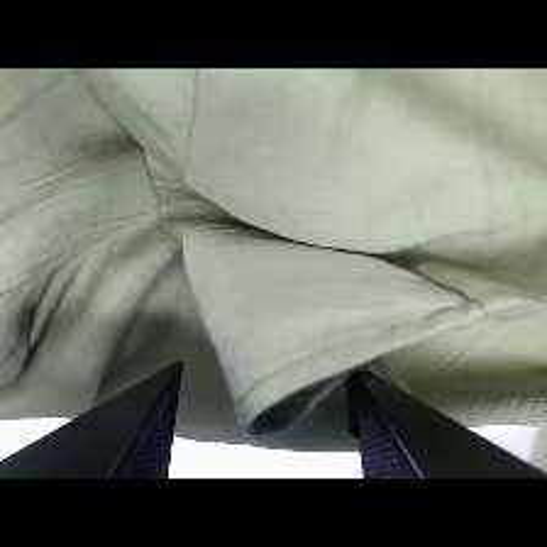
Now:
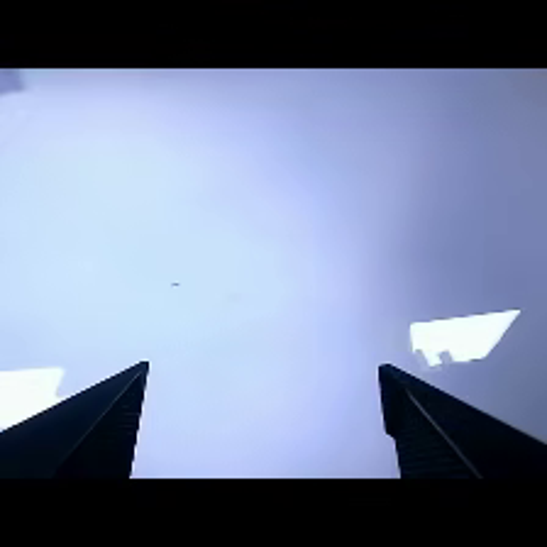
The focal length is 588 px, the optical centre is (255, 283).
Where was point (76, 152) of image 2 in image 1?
out of view
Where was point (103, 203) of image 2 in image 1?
out of view
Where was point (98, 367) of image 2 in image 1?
out of view
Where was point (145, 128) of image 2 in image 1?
out of view
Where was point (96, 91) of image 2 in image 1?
out of view
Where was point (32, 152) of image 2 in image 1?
out of view
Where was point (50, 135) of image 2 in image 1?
out of view
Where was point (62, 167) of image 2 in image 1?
out of view
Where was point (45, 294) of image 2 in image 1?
out of view
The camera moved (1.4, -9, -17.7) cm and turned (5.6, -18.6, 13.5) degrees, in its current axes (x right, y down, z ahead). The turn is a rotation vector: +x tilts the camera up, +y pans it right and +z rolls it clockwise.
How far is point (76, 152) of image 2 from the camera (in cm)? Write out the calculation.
In image 1: out of view, so can't triangulate
Depth ~ 36.3 cm
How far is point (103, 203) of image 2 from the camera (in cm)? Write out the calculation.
In image 1: out of view, so can't triangulate
Depth ~ 36.7 cm
